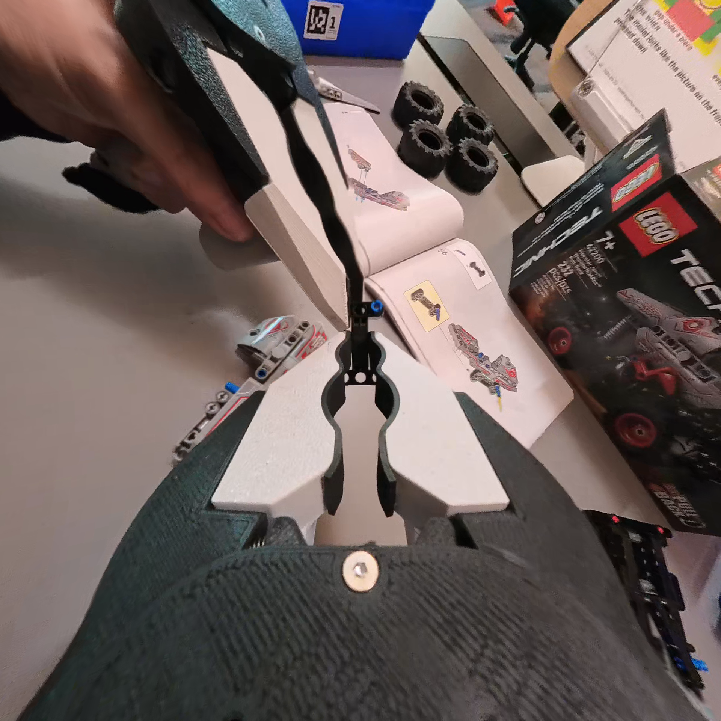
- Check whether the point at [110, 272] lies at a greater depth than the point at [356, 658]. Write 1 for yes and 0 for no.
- 1
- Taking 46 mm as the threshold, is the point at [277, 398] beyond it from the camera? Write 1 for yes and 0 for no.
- 1
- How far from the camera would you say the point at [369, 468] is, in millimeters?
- Approx. 207 mm
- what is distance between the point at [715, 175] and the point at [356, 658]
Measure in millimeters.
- Approx. 339 mm
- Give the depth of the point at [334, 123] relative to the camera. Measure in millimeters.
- Approx. 311 mm
